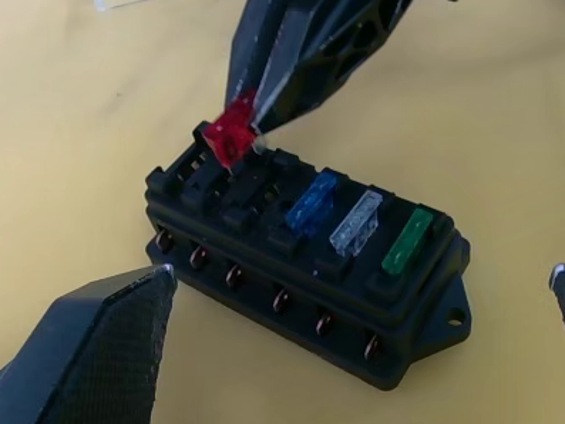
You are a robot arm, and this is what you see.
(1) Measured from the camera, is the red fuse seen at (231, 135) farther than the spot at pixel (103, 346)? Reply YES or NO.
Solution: YES
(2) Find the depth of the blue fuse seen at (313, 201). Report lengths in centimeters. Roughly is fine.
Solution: Measured from the camera, the blue fuse seen at (313, 201) is 15 centimeters away.
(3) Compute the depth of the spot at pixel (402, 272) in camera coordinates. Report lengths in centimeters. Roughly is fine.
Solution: The depth of the spot at pixel (402, 272) is 13 centimeters.
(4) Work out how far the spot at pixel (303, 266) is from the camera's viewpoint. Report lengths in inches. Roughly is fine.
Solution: The depth of the spot at pixel (303, 266) is 6 inches.
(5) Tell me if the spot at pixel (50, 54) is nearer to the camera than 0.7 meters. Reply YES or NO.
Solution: YES
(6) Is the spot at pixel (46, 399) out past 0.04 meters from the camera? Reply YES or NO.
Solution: YES
